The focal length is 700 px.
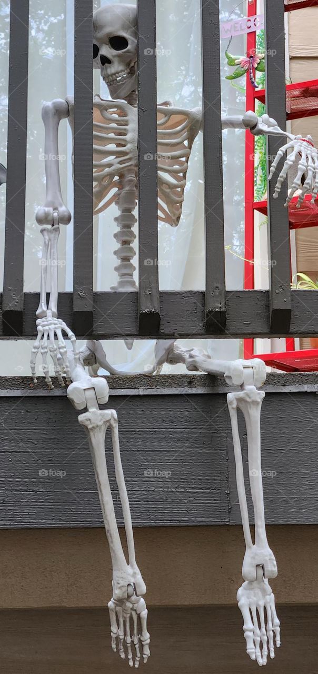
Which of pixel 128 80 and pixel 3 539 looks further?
pixel 128 80

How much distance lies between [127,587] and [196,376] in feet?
1.65

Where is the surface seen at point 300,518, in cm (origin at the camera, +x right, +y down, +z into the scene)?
(31, 40, 153)

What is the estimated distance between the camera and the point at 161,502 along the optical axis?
1.53m

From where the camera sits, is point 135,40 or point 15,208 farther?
point 135,40

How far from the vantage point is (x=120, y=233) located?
206 cm

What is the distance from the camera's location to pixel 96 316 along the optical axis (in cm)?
145

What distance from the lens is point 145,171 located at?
4.76 ft

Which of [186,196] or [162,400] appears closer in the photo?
[162,400]

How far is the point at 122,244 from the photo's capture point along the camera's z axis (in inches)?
81.4

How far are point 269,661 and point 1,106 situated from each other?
2511 mm

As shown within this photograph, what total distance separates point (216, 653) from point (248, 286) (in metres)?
1.42

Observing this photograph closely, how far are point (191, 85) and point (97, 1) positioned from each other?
1.85 ft

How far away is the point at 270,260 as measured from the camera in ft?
4.67

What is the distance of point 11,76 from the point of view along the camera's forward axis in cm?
147

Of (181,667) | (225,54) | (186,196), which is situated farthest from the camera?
(186,196)

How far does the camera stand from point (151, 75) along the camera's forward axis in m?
1.48

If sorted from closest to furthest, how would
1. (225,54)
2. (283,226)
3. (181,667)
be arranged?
(283,226)
(181,667)
(225,54)

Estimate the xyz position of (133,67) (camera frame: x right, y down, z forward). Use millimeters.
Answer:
(-74, -787, 2029)

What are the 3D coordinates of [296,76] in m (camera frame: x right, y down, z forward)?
(0.63, -1.18, 3.16)

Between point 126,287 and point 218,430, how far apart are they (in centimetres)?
63

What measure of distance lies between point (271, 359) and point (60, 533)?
0.90 metres

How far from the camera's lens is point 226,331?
145 cm
